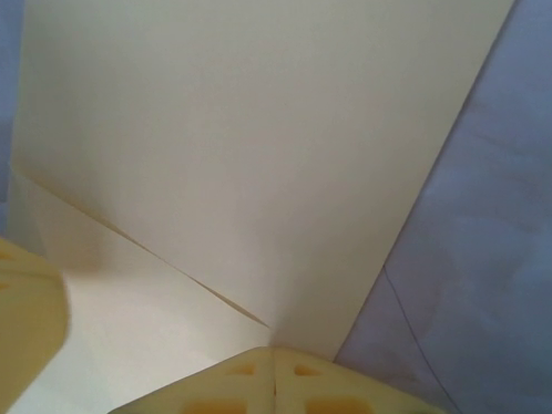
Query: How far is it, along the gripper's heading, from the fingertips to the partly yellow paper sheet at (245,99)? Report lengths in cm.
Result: 0.6 cm
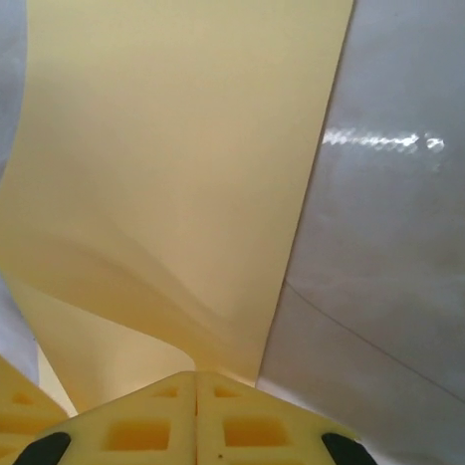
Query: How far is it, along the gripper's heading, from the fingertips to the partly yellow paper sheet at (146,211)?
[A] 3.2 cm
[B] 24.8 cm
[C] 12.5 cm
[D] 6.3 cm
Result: A
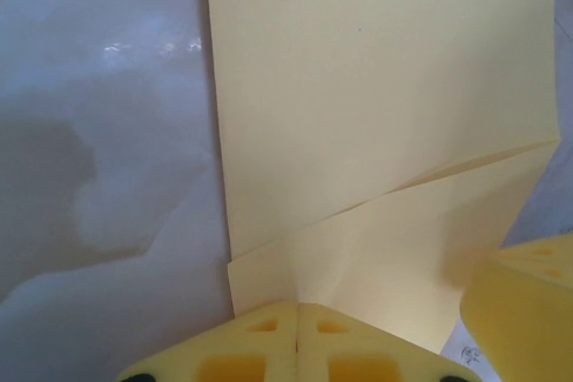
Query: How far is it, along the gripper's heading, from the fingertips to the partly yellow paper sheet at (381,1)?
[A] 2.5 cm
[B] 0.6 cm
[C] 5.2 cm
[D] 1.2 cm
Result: A
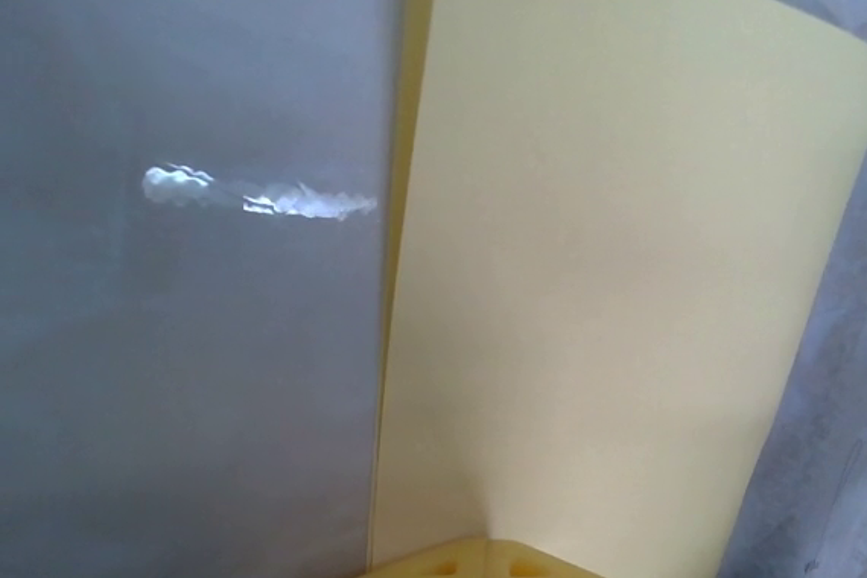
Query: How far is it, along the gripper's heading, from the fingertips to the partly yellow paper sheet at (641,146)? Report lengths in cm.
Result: 0.6 cm
